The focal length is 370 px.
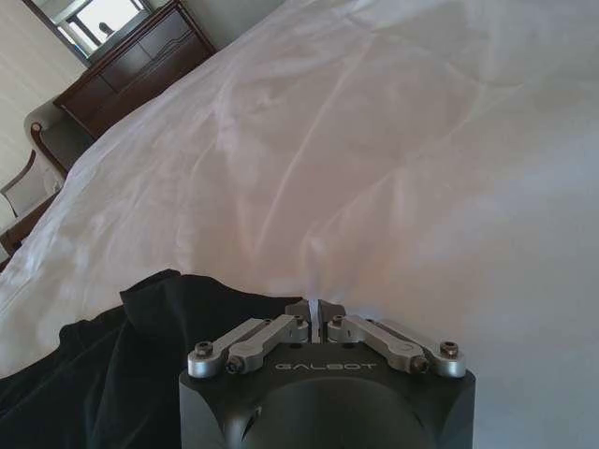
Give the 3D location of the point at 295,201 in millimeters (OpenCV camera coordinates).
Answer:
(0, -22, 319)

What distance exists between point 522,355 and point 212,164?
40.2cm

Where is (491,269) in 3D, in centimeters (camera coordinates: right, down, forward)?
(9.8, 2.1, 18.1)

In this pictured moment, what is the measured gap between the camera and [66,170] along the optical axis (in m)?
2.603

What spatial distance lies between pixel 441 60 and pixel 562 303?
0.260 m

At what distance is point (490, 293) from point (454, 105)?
17.2 centimetres

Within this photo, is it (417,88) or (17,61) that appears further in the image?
(17,61)

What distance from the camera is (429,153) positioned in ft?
0.841

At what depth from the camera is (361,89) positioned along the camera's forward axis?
38.3cm

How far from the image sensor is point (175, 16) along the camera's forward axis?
2444 mm

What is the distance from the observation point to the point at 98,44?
2.908m

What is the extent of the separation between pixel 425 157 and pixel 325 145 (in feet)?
0.384

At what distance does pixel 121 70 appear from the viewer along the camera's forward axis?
2554 millimetres

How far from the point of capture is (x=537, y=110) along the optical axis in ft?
0.751

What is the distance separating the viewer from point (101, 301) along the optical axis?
1.293 feet

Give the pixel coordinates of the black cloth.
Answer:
[104, 366]

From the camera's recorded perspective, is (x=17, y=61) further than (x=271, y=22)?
Yes

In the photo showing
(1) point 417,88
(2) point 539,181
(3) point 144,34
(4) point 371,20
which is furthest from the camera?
(3) point 144,34
